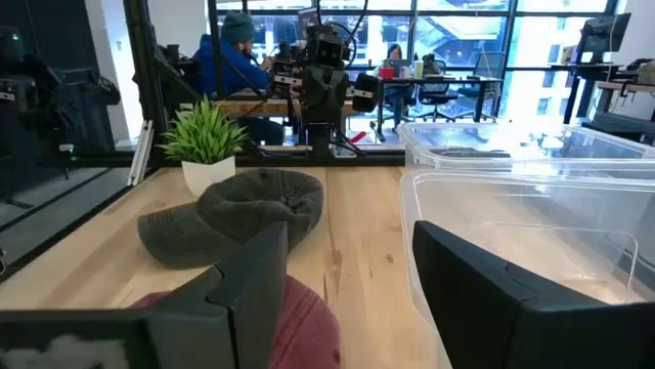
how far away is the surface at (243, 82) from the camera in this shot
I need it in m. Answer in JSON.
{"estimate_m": 2.034}
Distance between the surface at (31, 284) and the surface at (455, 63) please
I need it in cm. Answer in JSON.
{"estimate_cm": 475.5}
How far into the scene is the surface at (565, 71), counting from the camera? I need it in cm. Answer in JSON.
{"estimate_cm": 424.2}
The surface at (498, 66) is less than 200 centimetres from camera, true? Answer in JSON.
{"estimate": false}
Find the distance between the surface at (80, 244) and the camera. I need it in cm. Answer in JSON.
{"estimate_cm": 45.1}
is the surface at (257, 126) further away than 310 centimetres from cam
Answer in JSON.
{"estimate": false}
